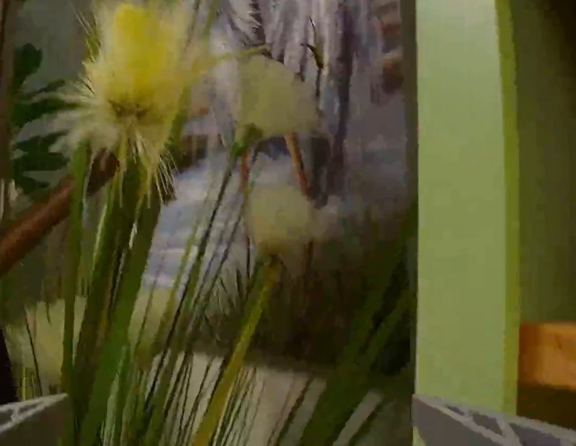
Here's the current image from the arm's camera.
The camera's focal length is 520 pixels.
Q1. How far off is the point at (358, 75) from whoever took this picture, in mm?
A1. 684 millimeters

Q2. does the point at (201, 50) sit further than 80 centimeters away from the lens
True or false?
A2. false

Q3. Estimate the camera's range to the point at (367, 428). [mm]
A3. 630 millimeters

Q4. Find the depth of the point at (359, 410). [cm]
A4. 64.5 centimeters

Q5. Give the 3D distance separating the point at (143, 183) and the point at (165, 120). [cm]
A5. 10.6 centimeters

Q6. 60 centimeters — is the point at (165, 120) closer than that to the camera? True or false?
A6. true

